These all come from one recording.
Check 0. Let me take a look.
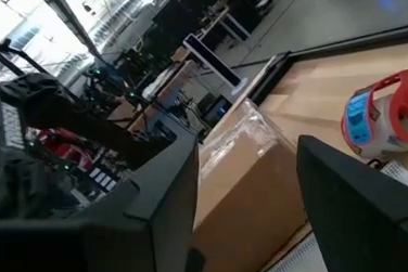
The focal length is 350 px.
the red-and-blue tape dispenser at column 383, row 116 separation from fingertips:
27.4cm
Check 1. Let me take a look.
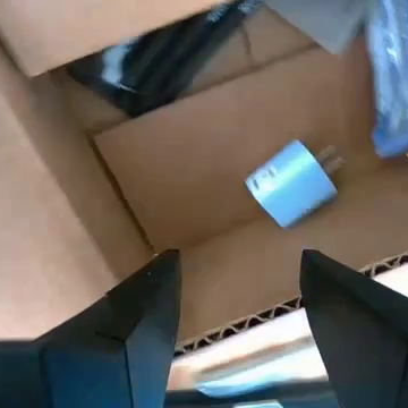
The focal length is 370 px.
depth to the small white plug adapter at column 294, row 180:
24.2cm
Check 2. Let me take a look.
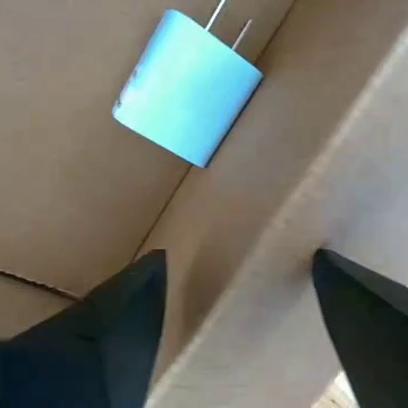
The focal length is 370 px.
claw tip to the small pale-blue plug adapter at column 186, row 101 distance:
7.0cm
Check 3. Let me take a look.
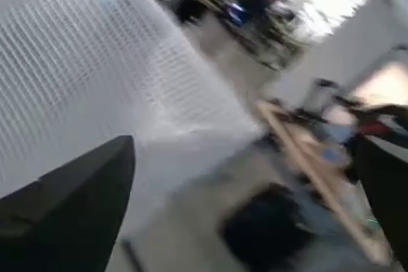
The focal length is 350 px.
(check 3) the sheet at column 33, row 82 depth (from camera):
16.3cm
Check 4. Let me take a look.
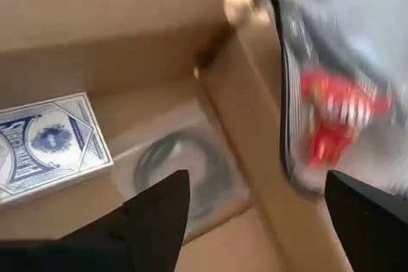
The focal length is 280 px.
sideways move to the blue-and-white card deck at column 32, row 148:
15.2cm to the left
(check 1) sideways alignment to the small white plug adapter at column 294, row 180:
4.5cm to the right
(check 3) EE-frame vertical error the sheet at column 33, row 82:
0.2cm up
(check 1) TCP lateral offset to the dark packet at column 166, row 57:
3.4cm to the left
